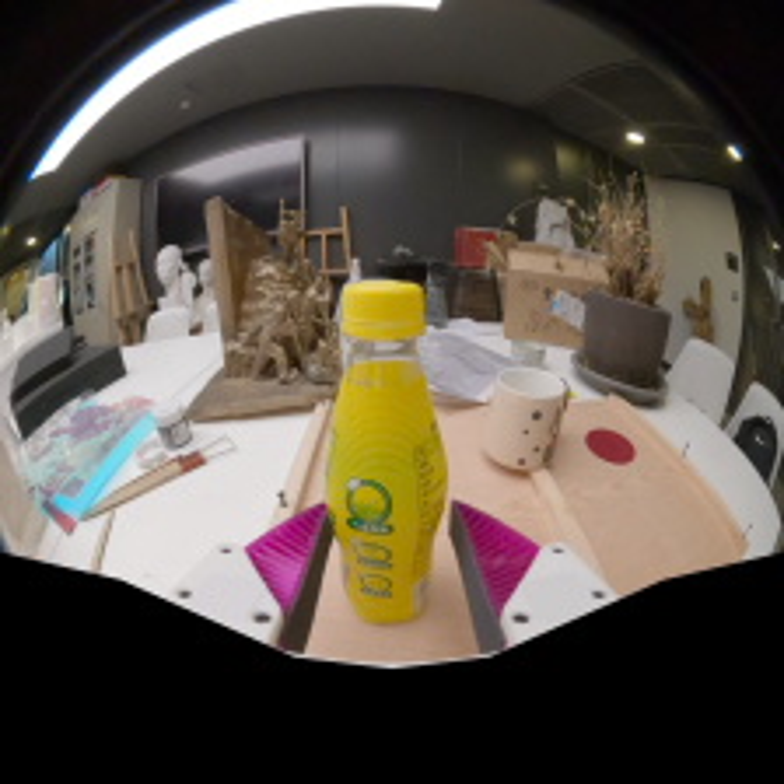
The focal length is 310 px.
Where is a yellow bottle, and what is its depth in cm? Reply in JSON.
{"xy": [386, 463], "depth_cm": 11.8}
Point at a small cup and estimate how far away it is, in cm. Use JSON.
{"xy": [530, 404], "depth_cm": 29.0}
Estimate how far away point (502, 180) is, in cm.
205.7
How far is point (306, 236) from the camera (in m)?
2.161
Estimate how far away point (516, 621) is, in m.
0.063
